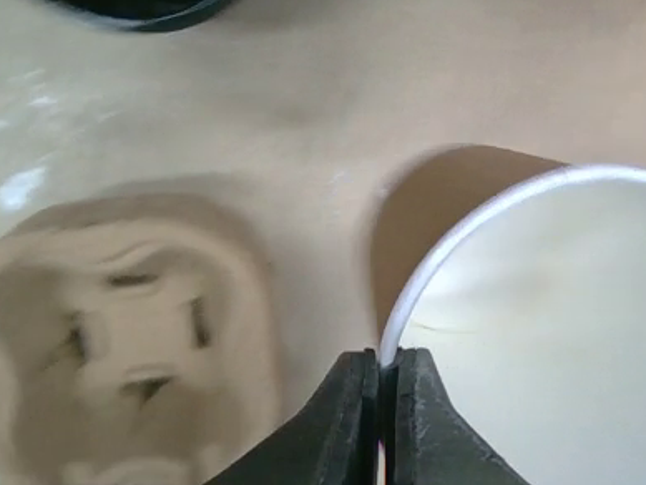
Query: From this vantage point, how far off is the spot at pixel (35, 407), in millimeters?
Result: around 273 millimeters
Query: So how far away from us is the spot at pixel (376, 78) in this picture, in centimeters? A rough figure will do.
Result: around 32 centimeters
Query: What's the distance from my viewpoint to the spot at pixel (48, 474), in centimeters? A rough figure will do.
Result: around 27 centimeters
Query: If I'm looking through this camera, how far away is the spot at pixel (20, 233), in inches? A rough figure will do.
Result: around 10 inches
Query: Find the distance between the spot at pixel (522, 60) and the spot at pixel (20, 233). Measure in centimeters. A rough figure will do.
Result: around 22 centimeters
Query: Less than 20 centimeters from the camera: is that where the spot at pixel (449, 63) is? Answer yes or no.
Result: no
